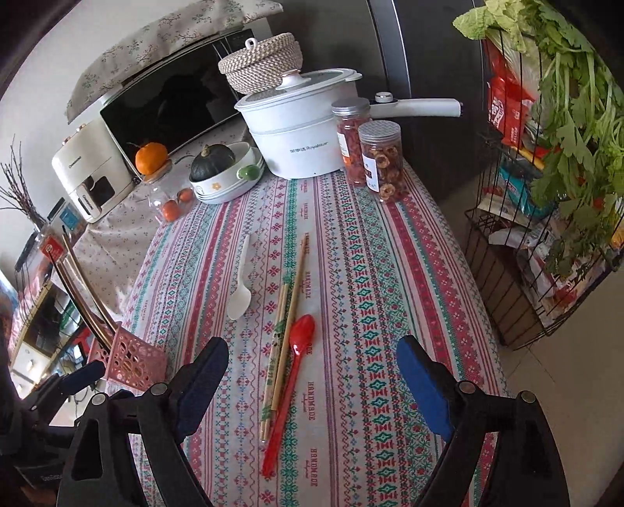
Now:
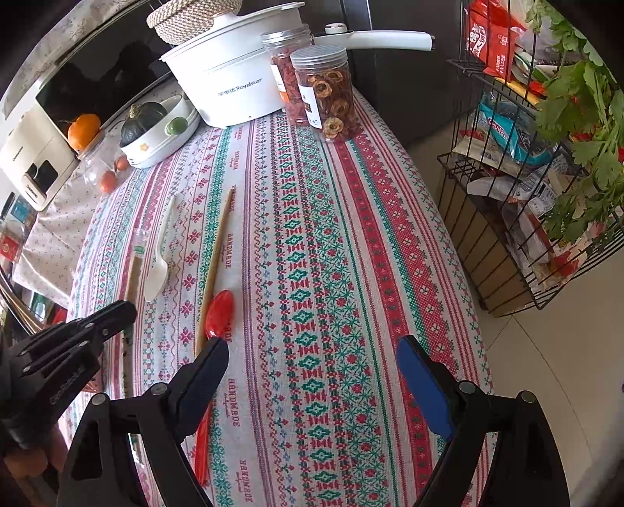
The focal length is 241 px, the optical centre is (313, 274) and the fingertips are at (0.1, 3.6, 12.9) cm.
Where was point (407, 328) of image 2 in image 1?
[445, 341]
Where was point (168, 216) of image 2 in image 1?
[246, 252]
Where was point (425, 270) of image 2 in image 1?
[456, 302]
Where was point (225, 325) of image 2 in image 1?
[307, 341]
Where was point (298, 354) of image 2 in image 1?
[367, 362]
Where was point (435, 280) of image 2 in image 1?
[463, 309]
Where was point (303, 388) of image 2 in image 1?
[370, 386]
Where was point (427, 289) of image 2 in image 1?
[458, 315]
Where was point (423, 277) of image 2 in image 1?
[455, 307]
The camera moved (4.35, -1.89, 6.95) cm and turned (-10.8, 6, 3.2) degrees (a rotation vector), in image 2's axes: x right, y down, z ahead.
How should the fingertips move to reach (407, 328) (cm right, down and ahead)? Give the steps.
Match in image 1: (445, 341)
Lens distortion: too large to triangulate
Depth by eye ≈ 15.7 cm
Right of the camera ≈ 6.6 cm
Down from the camera ≈ 3.8 cm
From the fingertips = (right, down, depth) - fingertips = (6.6, 3.8, 15.7) - (0.1, 3.6, 12.9) = (6.5, 0.2, 2.8) cm
Is that point where the fingertips would close? no
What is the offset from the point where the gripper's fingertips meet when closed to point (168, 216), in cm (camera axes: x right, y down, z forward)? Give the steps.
Match in image 1: (246, 252)
Lens distortion: too large to triangulate
Depth by eye ≈ 25.9 cm
Right of the camera ≈ -18.4 cm
Down from the camera ≈ -7.3 cm
From the fingertips = (right, down, depth) - fingertips = (-18.4, -7.3, 25.9) - (0.1, 3.6, 12.9) = (-18.5, -10.9, 13.0) cm
Is that point where the fingertips would close? no
